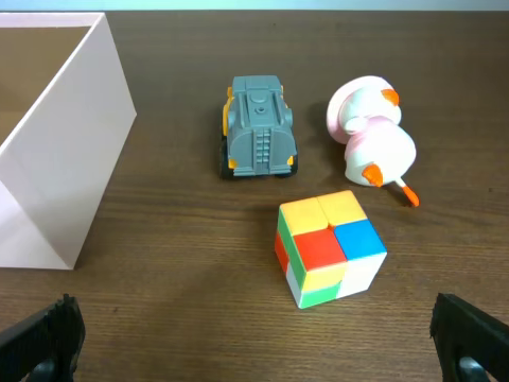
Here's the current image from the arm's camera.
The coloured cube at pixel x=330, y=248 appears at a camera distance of twenty centimetres.
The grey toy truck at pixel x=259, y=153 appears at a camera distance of twenty-six centimetres.
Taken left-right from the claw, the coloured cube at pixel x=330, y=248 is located five centimetres to the right.
